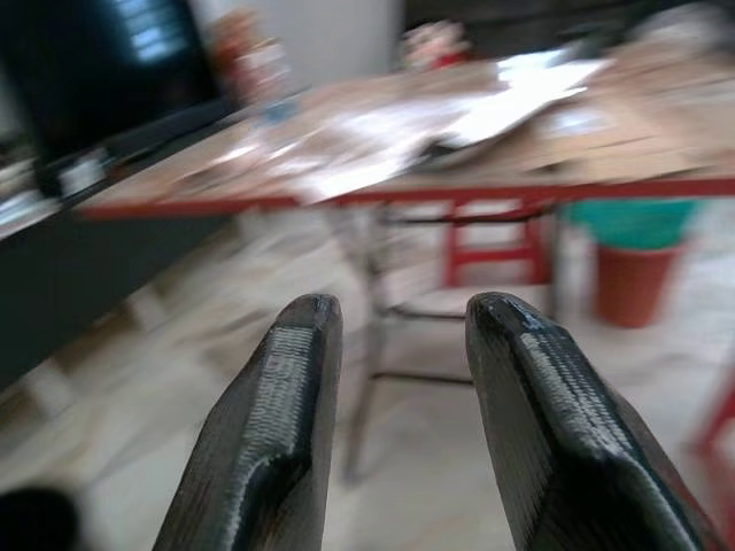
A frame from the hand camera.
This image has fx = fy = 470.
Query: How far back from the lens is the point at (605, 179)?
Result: About 432 mm.
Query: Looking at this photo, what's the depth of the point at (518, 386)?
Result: About 70 mm.
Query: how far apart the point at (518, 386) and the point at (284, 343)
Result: About 35 mm.
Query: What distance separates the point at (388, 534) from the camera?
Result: About 842 mm.
